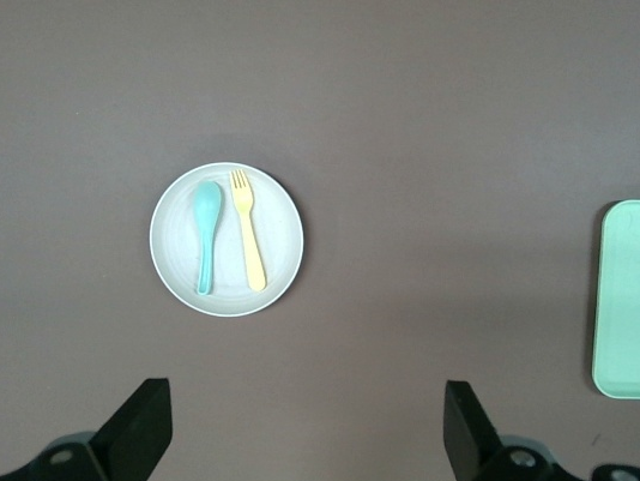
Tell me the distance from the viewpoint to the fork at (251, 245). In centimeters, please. It's roughly 61.6 centimeters from the lens.
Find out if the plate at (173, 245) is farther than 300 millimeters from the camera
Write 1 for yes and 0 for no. 1
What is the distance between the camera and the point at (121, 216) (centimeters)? Its depth is about 63.1 centimeters.
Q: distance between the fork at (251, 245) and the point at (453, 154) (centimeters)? 29.1 centimeters or so.
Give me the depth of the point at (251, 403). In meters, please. That's 0.645 meters.
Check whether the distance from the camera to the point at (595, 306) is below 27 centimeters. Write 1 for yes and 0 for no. 0
